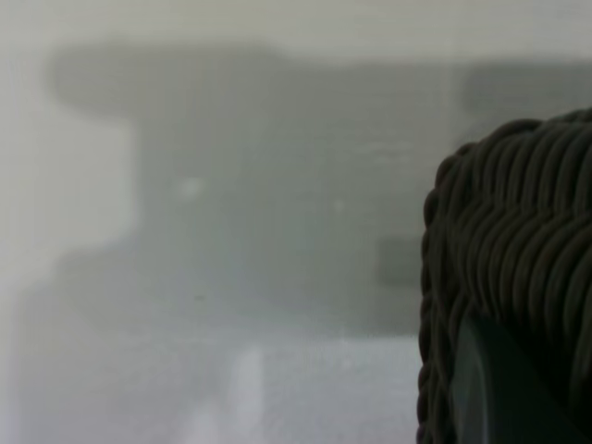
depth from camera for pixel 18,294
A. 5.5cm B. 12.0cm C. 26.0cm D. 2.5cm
C
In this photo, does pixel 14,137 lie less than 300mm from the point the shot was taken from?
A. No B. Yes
B
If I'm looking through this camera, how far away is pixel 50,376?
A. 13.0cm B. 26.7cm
B
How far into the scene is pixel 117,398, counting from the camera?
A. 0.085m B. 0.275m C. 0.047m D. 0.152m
B
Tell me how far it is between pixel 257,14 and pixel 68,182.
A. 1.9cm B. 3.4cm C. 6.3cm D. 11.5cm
D
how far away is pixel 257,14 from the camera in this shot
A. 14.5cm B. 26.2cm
B
